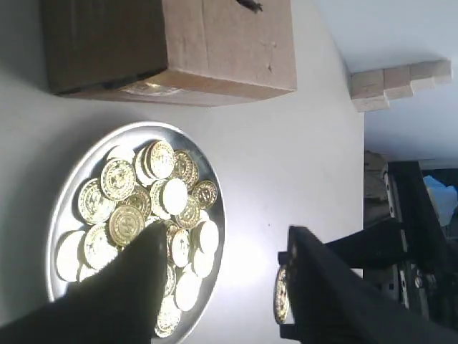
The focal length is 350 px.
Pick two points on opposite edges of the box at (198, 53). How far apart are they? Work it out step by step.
Physical size ~ 21.4 cm
Edges: (46, 53), (293, 53)
Apparent size = 293 - 46 = 247 px
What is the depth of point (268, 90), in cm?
31.2
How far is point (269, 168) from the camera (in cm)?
51.7
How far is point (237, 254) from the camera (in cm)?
43.1
